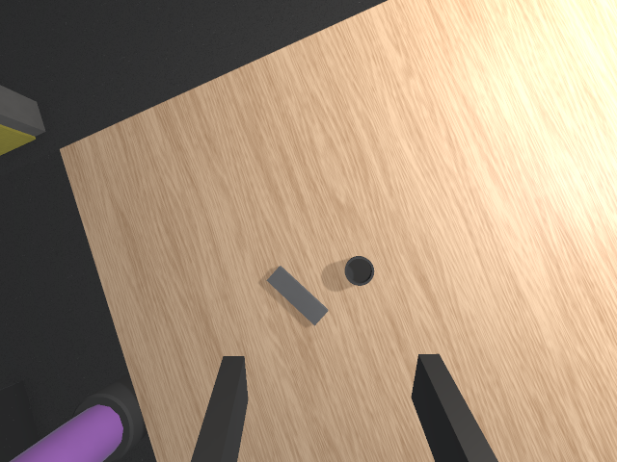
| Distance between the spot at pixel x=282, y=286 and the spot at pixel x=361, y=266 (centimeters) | 10cm |
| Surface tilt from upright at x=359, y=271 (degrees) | 90 degrees |
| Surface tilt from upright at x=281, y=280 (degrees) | 90 degrees |
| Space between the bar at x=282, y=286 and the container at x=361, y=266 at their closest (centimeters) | 5cm |
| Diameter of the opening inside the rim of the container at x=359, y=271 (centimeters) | 3cm |
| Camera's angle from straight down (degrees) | 8 degrees |
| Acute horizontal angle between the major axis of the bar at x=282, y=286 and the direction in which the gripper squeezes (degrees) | 42 degrees |
